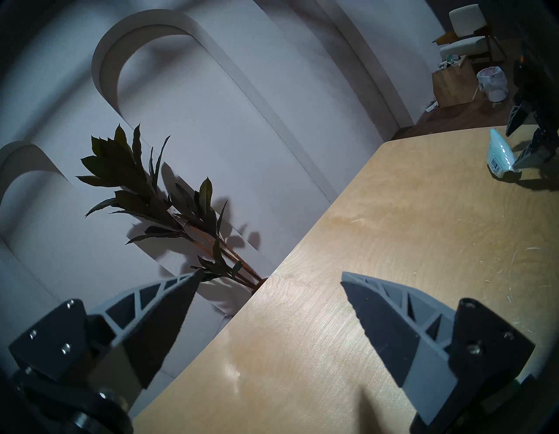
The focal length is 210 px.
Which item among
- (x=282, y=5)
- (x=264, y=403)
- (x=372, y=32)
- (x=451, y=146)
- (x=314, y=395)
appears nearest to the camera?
(x=314, y=395)

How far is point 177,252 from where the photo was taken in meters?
1.34

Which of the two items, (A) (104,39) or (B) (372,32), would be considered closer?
(A) (104,39)

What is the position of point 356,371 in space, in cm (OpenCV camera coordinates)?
(11.2, 21.1, 25.8)

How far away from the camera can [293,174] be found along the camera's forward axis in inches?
71.05

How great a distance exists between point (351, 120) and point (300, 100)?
0.71 meters

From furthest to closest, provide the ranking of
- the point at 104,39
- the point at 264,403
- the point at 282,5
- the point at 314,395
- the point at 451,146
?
1. the point at 282,5
2. the point at 104,39
3. the point at 451,146
4. the point at 264,403
5. the point at 314,395

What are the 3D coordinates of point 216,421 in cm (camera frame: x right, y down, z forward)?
(-10.5, 37.8, 32.3)

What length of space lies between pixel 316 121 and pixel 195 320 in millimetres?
1816

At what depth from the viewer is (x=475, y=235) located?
269 mm

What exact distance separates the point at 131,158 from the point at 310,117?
1257 millimetres

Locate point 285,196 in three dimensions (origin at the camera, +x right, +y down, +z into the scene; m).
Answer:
(0.102, -0.164, 1.806)

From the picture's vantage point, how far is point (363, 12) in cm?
170.1

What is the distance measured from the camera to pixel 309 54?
1750mm

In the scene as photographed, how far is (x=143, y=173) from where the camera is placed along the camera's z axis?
1068 millimetres

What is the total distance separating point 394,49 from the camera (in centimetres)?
188.7

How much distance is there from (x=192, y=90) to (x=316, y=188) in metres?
1.26

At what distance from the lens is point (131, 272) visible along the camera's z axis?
54.90 inches

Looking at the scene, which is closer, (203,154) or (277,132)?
(203,154)

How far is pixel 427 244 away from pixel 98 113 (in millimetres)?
1616

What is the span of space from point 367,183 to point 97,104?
1.50 meters

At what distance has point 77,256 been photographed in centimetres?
124.1
